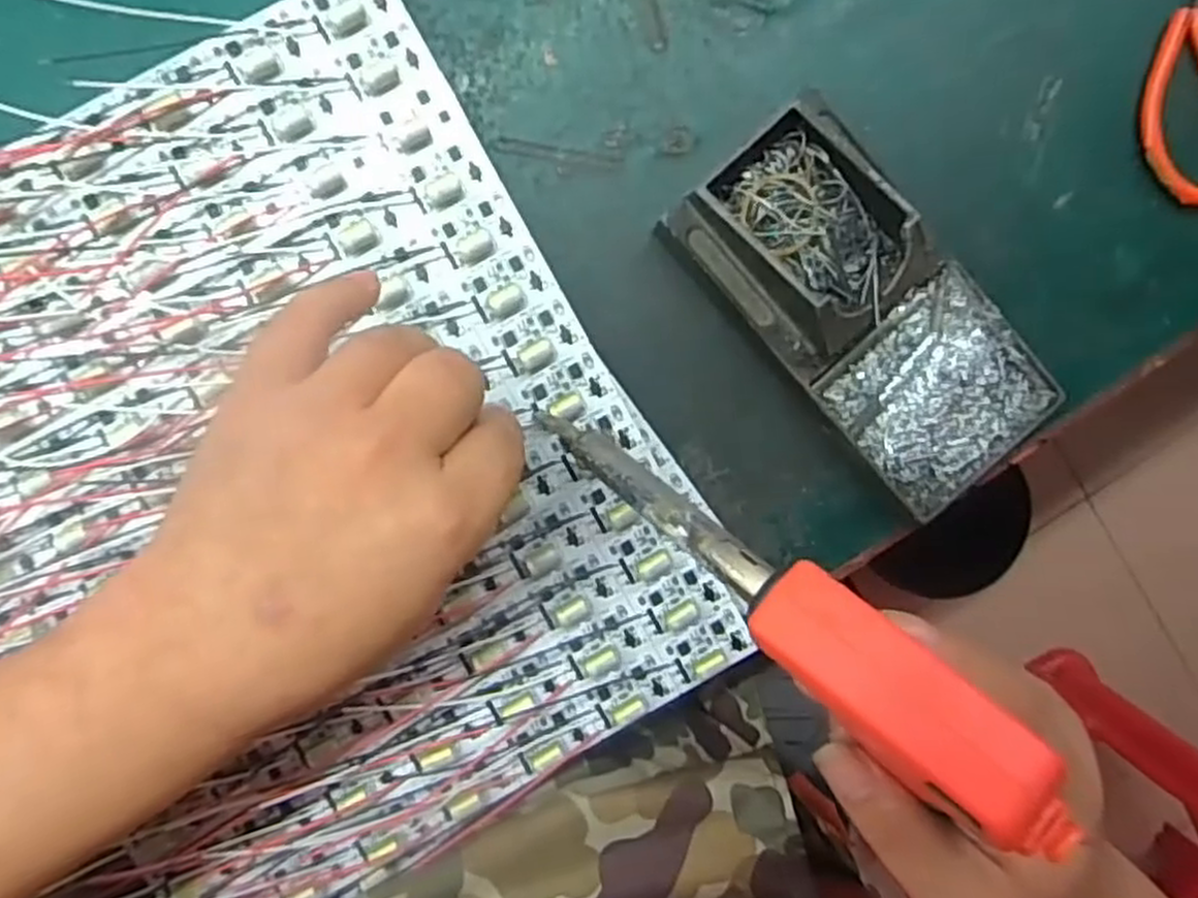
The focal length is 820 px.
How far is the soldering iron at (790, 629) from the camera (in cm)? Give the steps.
Edges: (533, 414), (1075, 843)
True size across the view ~ 20.5 cm
Apparent size = sqrt((1075 - 533)**2 + (843 - 414)**2) = 691 px
Distance from the camera = focal length * true size / apparent size = 820 * 20.5 / 691 = 24.3 cm
